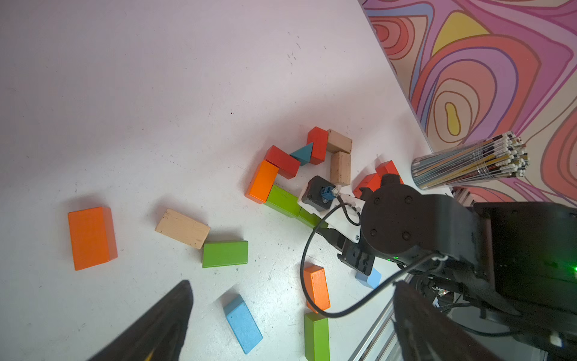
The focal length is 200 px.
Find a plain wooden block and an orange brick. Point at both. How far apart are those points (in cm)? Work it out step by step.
Plain wooden block: at (177, 226), depth ≈ 25.8 cm
Orange brick: at (93, 238), depth ≈ 22.3 cm
Offset in the image plane ≈ 7.4 cm
Depth offset = 25.8 - 22.3 = 3.5 cm
Distance = sqrt(offset in the image plane^2 + depth offset^2) = sqrt(7.4^2 + 3.5^2) = 8.2 cm
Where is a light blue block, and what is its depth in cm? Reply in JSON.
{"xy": [239, 317], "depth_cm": 27.1}
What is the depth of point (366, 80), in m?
0.513
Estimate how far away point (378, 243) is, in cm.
18.5
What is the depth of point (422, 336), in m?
0.075
